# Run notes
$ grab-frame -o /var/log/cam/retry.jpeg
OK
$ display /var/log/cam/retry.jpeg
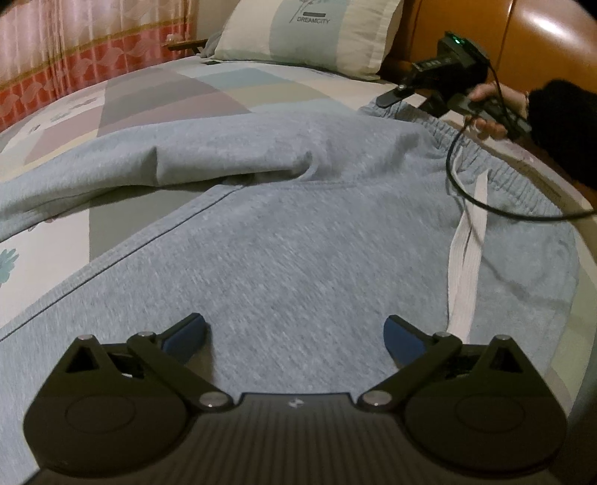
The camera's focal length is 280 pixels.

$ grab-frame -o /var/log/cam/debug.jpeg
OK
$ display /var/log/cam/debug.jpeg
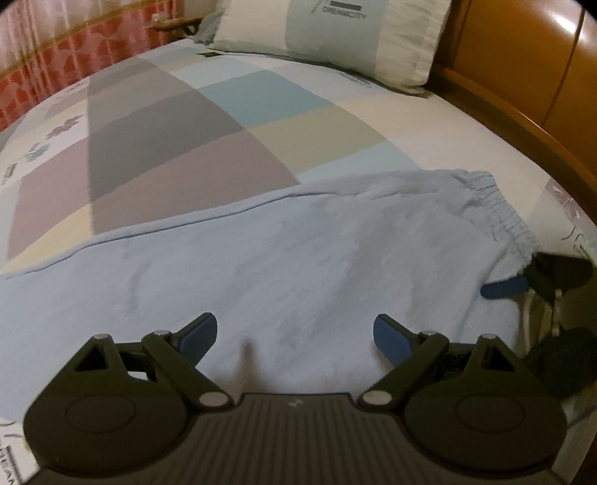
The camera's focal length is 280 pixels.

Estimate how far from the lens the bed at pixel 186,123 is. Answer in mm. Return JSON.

{"answer_mm": 380}

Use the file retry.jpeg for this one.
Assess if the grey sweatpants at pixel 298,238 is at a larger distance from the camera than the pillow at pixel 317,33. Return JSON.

{"answer": false}

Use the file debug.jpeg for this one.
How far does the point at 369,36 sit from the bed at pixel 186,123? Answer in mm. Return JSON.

{"answer_mm": 397}

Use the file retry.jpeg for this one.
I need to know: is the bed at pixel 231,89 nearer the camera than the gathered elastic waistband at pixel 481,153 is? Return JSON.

{"answer": false}

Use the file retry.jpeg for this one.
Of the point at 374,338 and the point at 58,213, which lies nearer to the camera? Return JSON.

{"answer": "point at 374,338"}

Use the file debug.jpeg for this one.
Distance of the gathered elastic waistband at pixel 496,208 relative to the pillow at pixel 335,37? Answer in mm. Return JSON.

{"answer_mm": 464}

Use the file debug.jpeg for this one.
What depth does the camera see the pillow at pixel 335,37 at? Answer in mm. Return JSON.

{"answer_mm": 455}

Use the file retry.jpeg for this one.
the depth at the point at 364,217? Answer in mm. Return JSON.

{"answer_mm": 207}

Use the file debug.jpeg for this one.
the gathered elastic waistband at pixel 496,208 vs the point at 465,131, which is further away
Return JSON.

{"answer": "point at 465,131"}

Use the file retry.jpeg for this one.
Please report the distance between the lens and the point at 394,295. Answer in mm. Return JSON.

{"answer_mm": 165}

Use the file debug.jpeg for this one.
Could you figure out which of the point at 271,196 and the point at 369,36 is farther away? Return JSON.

{"answer": "point at 369,36"}

